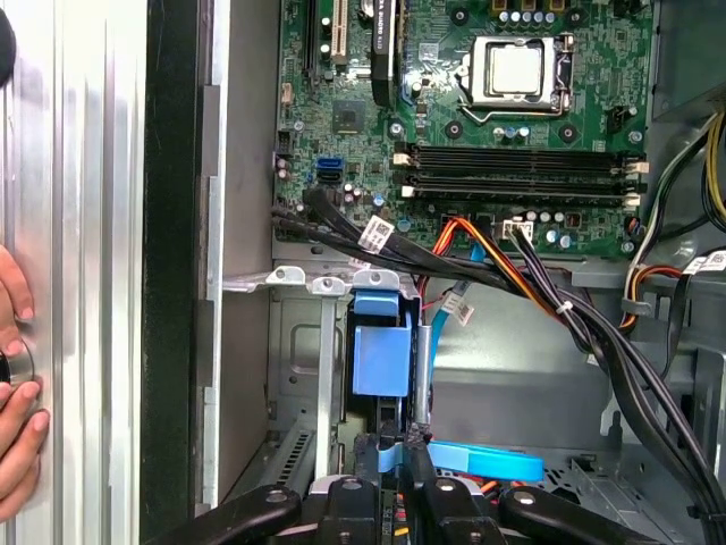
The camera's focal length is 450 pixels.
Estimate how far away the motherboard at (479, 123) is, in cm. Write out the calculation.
Physical size ≈ 24.4 cm
Edge pixels: (278, 115), (645, 130)
Apparent size = √((645 − 278)² + (130 − 115)²) = 367 px
Distance from the camera = focal length × physical size ÷ apparent size = 450 × 24.4 ÷ 367 = 29.9 cm
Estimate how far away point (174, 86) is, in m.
0.151
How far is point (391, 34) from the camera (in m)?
0.233
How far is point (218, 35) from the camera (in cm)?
15.6
